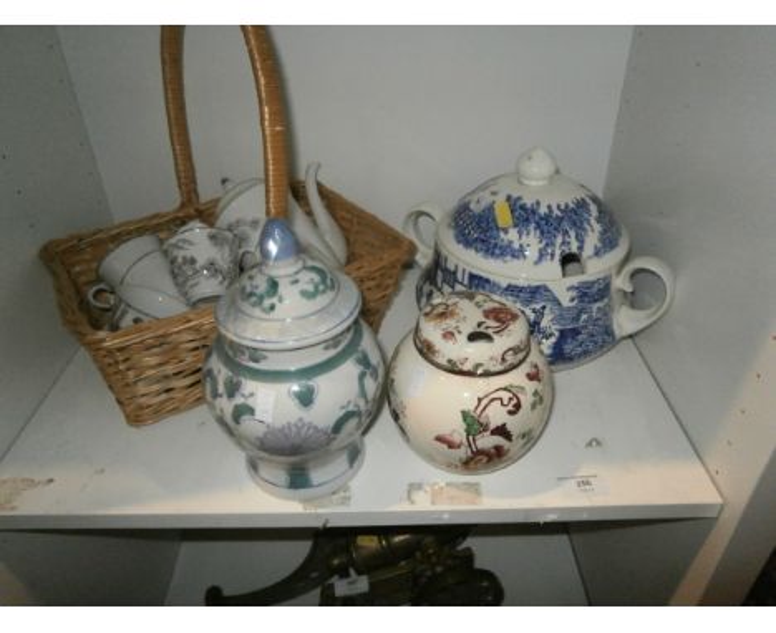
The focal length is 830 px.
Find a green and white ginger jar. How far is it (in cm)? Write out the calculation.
Position in the image: (295, 372)
Edges: (276, 219), (305, 497)
Size in the image = sqrt((305 - 276)^2 + (497 - 219)^2) = 280 px
Actual size: about 22.2 cm
Distance from the camera = focal length * actual size / size in the image = 830 * 22.2 / 280 = 65.8 cm
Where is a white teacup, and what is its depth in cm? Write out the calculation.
Position in the image: (203, 260)
Edges: (199, 222), (206, 300)
Size in the image = sqrt((206 - 199)^2 + (300 - 222)^2) = 78 px
Actual size: about 7.6 cm
Distance from the camera = focal length * actual size / size in the image = 830 * 7.6 / 78 = 80.9 cm
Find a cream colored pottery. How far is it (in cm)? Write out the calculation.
Position in the image: (470, 385)
Edges: (463, 292), (476, 473)
Size in the image = sqrt((476 - 463)^2 + (473 - 292)^2) = 181 px
Actual size: about 15.1 cm
Distance from the camera = focal length * actual size / size in the image = 830 * 15.1 / 181 = 69.2 cm
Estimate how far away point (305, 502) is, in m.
0.730
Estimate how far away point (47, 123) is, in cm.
83.0
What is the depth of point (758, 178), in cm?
65.1
